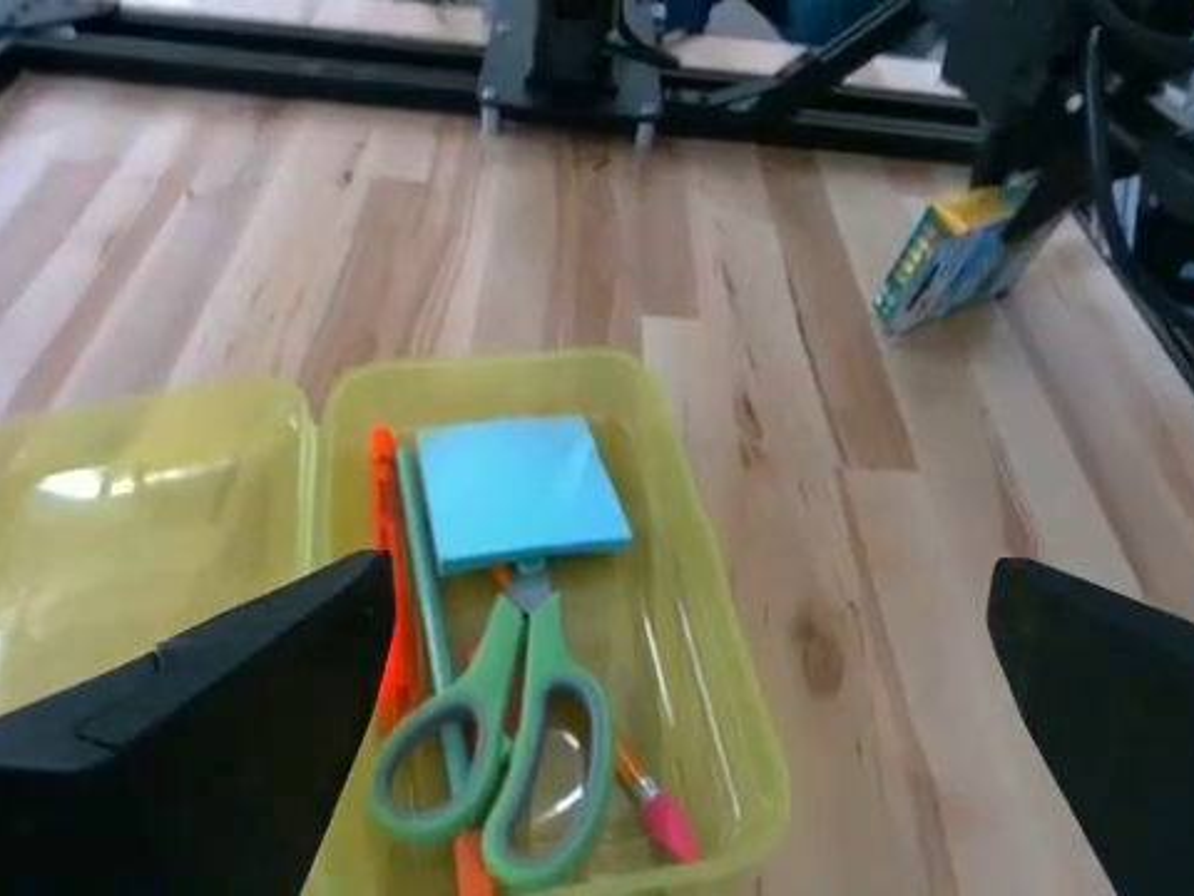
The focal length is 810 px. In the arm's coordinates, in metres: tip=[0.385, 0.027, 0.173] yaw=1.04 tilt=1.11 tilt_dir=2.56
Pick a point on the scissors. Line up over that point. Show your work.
Scissors: at (523, 630)
Going straight down, the gripper lands: below the image
Gap right in the image ≈ -0.035 m
Gap up in the image ≈ 0.092 m
Image right, in the arm's axes = (cos(yaw), sin(yaw)) = (cos(1.04), sin(1.04)) = (0.506, 0.862)
Image up, in the arm's axes = (-sin(yaw), cos(yaw)) = (-0.862, 0.506)
Move = gap right * image right + gap up * image up = -0.035 * (0.506, 0.862) + 0.092 * (-0.862, 0.506) = (-0.097, 0.016) m
Target = tip + move = (0.385, 0.027) + (-0.097, 0.016) = (0.288, 0.043) m
Distance to move = sqrt((-0.097)^2 + 0.016^2) = 0.098 m
Already lined up (within 0.02 m)? 0.098 >= 0.02, so no
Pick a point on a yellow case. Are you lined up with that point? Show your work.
Yellow case: at (130, 511)
Going straight down, the gripper lands: below the image
Gap right in the image ≈ -0.198 m
Gap up in the image ≈ 0.142 m
Image right, in the arm's axes = (cos(yaw), sin(yaw)) = (cos(1.04), sin(1.04)) = (0.506, 0.862)
Image up, in the arm's axes = (-sin(yaw), cos(yaw)) = (-0.862, 0.506)
Move = gap right * image right + gap up * image up = -0.198 * (0.506, 0.862) + 0.142 * (-0.862, 0.506) = (-0.223, -0.099) m
Target = tip + move = (0.385, 0.027) + (-0.223, -0.099) = (0.162, -0.072) m
Distance to move = sqrt((-0.223)^2 + (-0.099)^2) = 0.244 m
Lined up (within 0.02 m)? 0.244 >= 0.02, so no
